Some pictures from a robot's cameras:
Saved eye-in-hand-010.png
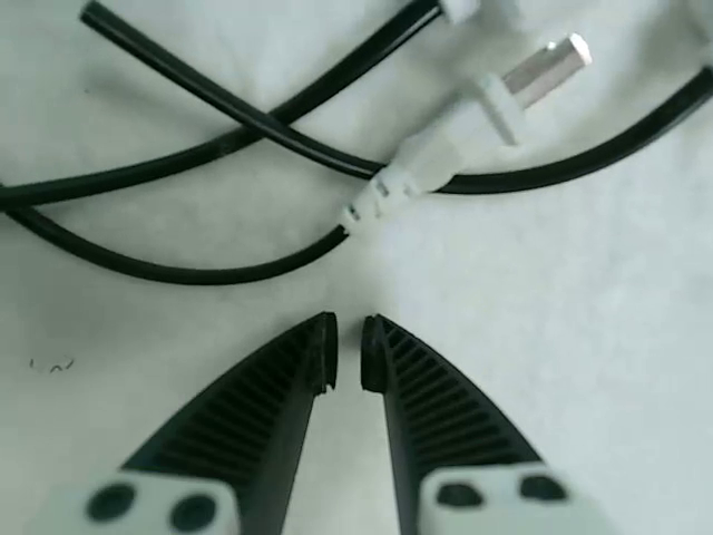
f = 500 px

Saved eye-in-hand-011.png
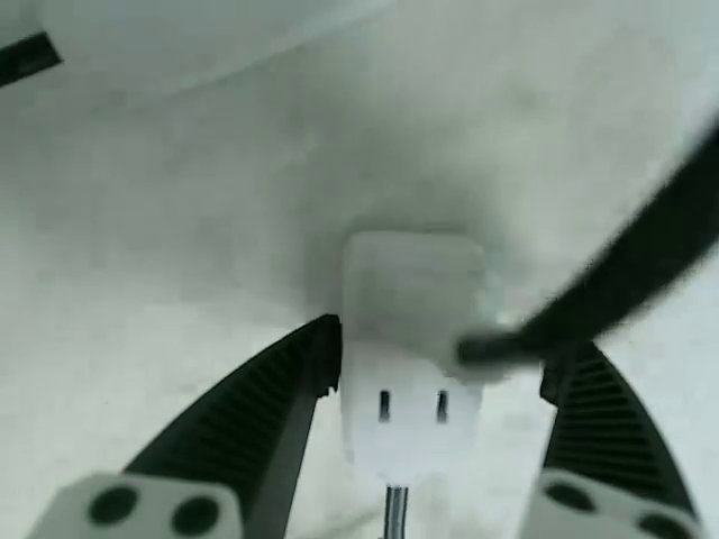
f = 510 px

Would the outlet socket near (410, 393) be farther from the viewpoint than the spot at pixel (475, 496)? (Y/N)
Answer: N.
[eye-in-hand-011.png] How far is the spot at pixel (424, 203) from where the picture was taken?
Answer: Around 12 cm.
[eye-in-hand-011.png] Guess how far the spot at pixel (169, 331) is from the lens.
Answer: Around 13 cm.
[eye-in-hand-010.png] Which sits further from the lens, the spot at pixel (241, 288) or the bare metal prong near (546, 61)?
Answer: The spot at pixel (241, 288).
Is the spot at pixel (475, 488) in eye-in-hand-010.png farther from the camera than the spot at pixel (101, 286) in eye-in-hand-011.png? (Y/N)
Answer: N.
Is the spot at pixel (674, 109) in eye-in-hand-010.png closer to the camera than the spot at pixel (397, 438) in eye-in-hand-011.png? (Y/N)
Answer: Y.
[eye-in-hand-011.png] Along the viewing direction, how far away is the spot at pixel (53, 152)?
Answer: Around 11 cm.
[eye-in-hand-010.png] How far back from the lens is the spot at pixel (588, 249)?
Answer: Around 12 cm.
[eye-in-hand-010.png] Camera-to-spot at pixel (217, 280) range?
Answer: Around 11 cm.
